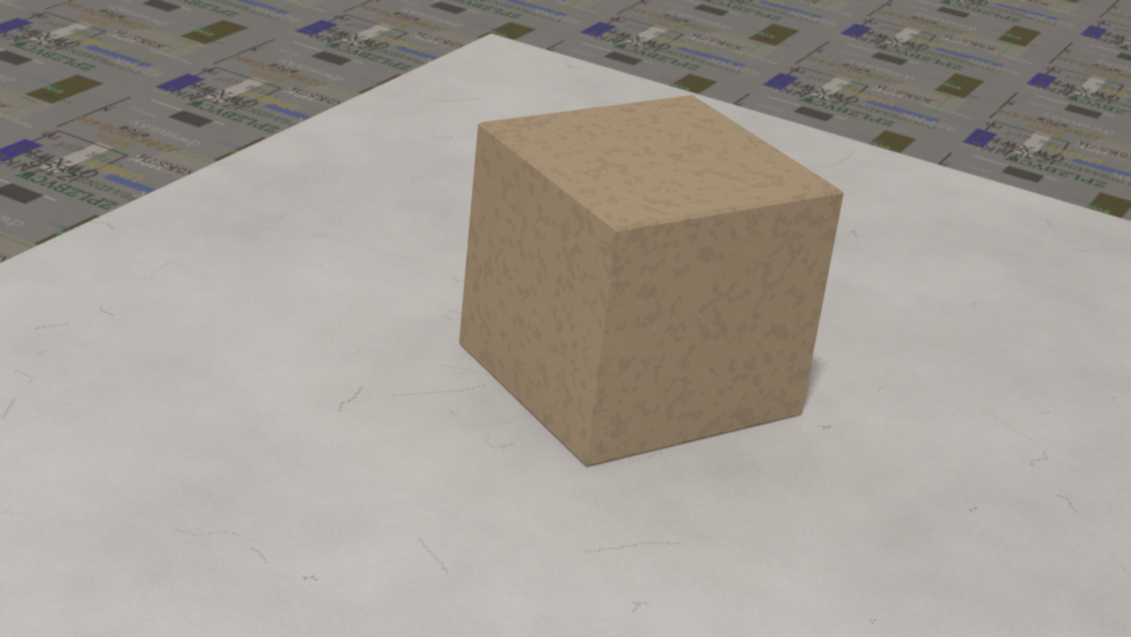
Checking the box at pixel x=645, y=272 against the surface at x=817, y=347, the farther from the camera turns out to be the surface at x=817, y=347.
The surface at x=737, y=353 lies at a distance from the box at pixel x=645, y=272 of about 4.1 centimetres.
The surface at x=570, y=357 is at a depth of 43.5 centimetres.
